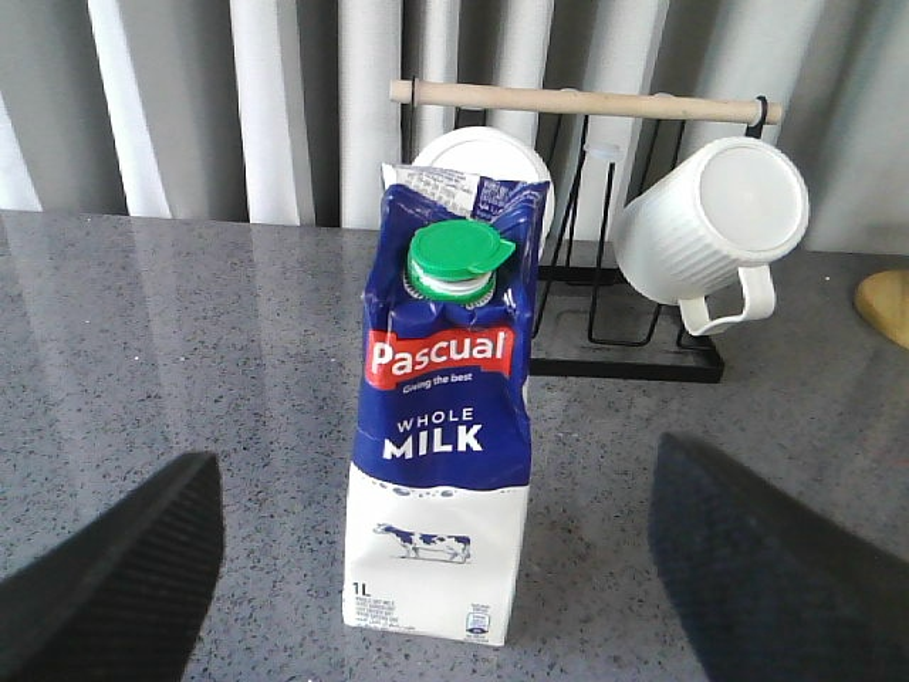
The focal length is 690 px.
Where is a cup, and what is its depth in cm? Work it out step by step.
Location: (727, 213)
Endpoints: (650, 298), (801, 180)
Span in the image = √((801 - 650)² + (298 - 180)²) = 192 px
Actual span ≈ 11.3 cm
Depth = focal length · actual span / span in the image = 690 · 11.3 / 192 = 40.6 cm
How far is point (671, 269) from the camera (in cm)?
42.1
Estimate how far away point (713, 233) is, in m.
0.379
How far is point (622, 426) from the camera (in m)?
0.438
